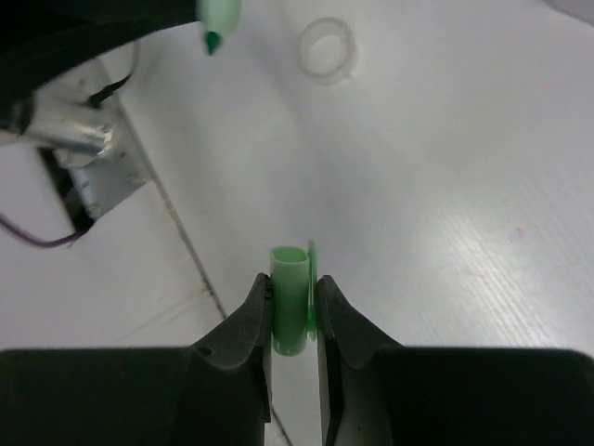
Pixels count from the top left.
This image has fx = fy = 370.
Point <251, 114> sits 0.340 meters from the camera.
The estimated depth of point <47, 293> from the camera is 0.423 meters.
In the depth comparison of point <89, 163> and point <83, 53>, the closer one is point <83, 53>.
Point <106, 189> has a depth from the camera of 0.378 meters.
